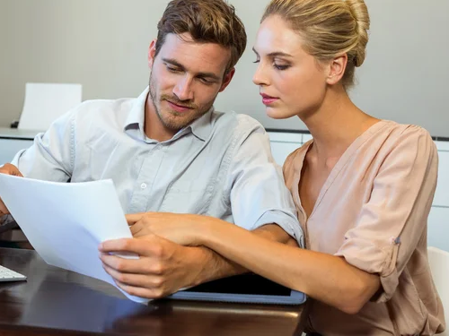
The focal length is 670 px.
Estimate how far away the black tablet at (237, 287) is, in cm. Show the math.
Edges: (171, 295), (306, 301)
Actual size ~ 23.2 cm
Size in the image = sqrt((306 - 171)**2 + (301 - 295)**2) = 135 px
Depth = focal length * actual size / size in the image = 670 * 23.2 / 135 = 115.1 cm
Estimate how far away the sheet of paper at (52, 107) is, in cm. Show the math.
Edges: (23, 101), (81, 101)
Actual size ~ 28.2 cm
Size in the image = 81 - 23 = 58 px
Depth = focal length * actual size / size in the image = 670 * 28.2 / 58 = 325.8 cm
